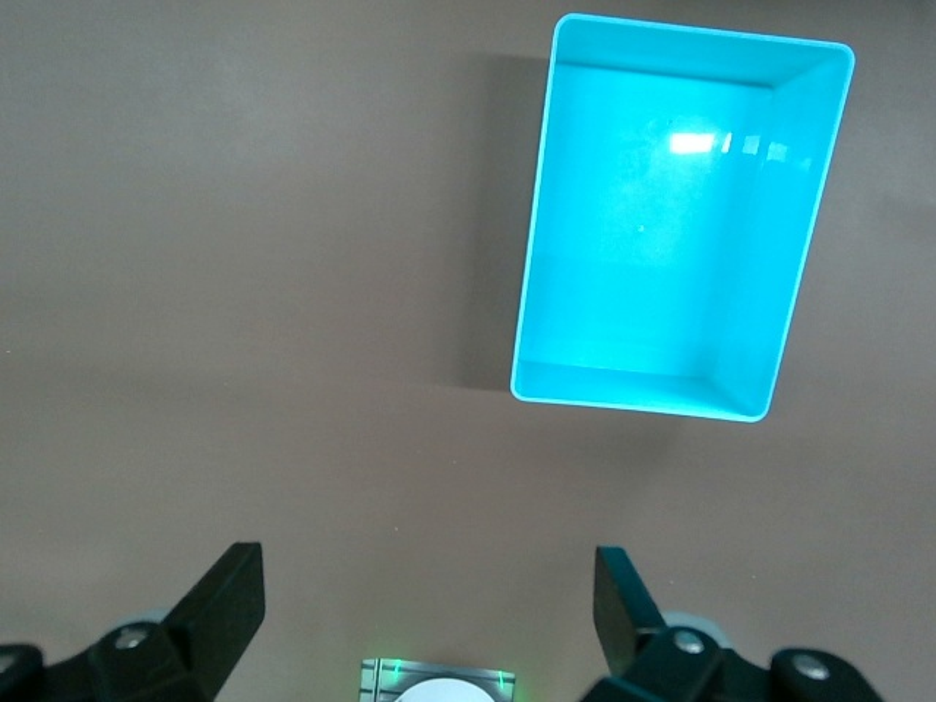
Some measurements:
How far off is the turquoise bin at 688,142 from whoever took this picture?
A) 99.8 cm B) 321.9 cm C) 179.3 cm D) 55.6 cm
D
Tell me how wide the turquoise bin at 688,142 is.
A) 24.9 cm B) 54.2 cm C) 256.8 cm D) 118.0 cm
A
